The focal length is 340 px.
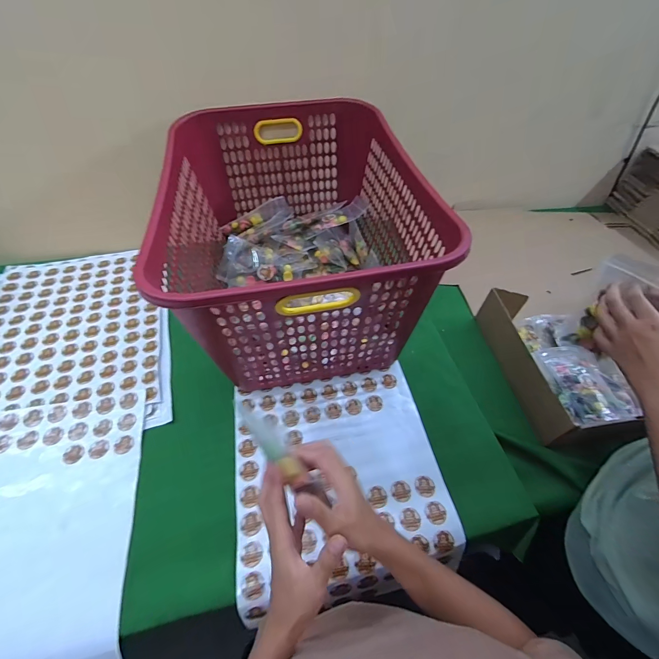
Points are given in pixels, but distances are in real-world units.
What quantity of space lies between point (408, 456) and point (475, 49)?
1432 millimetres

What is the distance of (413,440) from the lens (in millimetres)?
579

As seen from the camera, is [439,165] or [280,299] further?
[439,165]

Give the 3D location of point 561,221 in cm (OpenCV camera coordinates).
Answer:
(72.3, -33.5, 105.2)

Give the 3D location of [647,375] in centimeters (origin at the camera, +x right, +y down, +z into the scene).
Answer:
(35.8, 5.2, 38.1)

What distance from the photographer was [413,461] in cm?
56.1

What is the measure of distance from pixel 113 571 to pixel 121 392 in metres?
0.286

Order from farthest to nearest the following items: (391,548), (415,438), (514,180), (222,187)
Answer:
(514,180) > (222,187) > (415,438) > (391,548)

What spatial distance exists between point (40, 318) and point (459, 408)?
2.929 ft

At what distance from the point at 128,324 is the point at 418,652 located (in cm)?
74.0

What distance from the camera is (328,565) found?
0.935 feet

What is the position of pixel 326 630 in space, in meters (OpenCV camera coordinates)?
(-0.004, 0.330, 0.371)

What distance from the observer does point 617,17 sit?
81.5 centimetres

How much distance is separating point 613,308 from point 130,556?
73.7 centimetres

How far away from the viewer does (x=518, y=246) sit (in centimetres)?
120.3

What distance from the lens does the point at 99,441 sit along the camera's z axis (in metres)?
0.576

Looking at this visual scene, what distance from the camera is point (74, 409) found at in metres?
0.606

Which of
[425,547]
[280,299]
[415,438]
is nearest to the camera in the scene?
[280,299]

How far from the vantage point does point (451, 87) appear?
1.330 m

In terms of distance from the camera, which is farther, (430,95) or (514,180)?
(430,95)

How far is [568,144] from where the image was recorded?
3.307 feet

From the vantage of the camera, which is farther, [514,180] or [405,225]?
[514,180]

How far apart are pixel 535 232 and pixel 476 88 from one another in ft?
1.952
